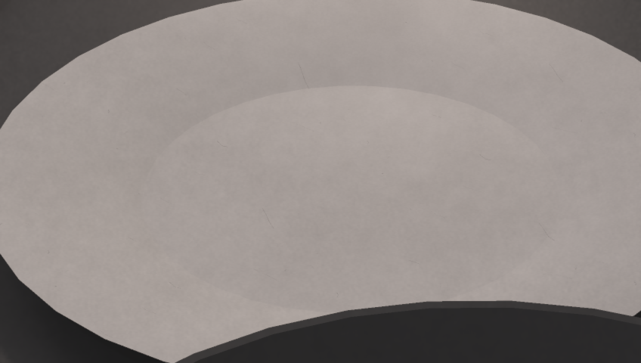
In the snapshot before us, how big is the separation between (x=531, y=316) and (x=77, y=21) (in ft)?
0.930

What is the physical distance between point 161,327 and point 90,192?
0.261 ft

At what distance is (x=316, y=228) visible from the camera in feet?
2.114

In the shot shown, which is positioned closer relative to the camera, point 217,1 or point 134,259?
point 134,259

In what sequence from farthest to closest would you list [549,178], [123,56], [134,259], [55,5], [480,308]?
[55,5] → [123,56] → [549,178] → [134,259] → [480,308]

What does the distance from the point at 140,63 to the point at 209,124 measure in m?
0.036

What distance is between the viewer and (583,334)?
536 mm

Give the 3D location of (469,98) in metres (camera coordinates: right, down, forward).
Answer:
(0.049, -0.027, 0.706)

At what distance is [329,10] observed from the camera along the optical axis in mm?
742

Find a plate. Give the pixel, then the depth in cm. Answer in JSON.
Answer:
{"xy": [324, 169], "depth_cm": 67.2}

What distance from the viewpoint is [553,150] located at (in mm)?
677

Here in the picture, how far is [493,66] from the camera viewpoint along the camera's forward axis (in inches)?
28.10

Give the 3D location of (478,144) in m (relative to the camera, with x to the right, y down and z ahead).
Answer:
(0.051, -0.012, 0.683)

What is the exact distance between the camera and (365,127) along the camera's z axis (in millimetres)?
693

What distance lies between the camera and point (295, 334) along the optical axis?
0.533 metres

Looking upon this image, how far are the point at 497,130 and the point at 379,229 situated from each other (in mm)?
69

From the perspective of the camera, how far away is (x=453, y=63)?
718 millimetres

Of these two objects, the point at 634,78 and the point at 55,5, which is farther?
the point at 55,5
